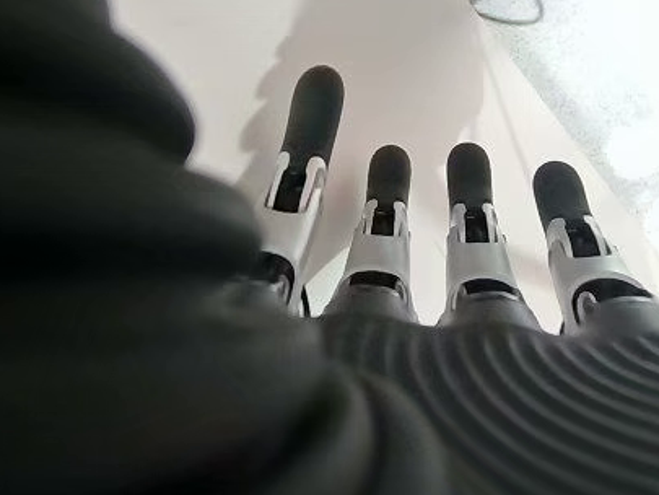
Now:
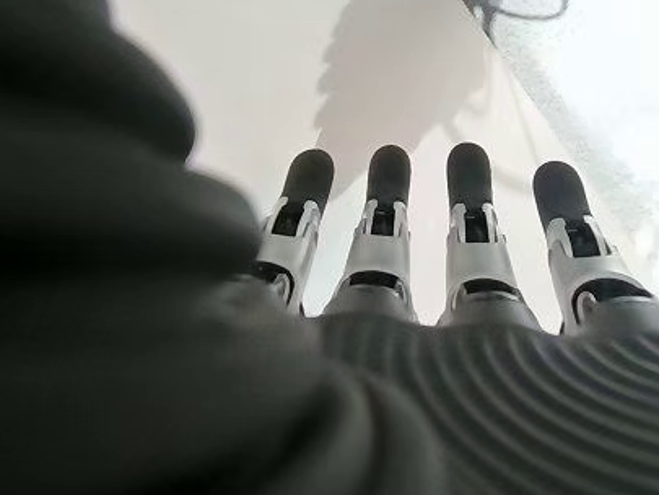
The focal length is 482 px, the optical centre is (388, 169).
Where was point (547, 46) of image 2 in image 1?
[557, 50]
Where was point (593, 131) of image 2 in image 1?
[605, 134]
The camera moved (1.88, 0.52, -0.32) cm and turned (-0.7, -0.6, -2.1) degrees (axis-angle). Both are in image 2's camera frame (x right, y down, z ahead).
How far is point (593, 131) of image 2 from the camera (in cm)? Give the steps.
Same point in image 1: (605, 134)
Lens distortion: small
With the camera's turn undone = (605, 134) rotated by (0.7, 0.6, 2.1) degrees = (613, 136)
Parallax in x = 613 - 593 = 20 px
Pixels from centre = 613 - 388 = 225 px
Depth = (focal length · move right - pixels from centre · move ahead) / parallax = (482 · 1.88 - 225 · (-0.32)) / 20 = (906.16 - (-72)) / 20 = 978.16 / 20 = 48.9 cm
